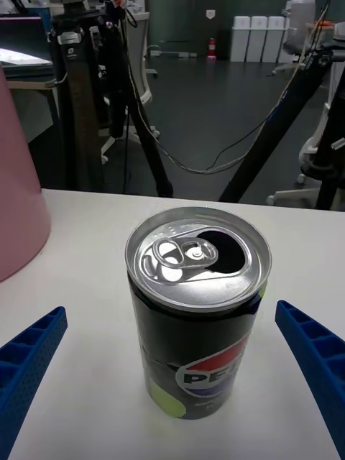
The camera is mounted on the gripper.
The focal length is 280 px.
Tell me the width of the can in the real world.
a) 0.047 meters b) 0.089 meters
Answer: a
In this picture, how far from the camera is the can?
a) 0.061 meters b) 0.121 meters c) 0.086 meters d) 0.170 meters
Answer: c
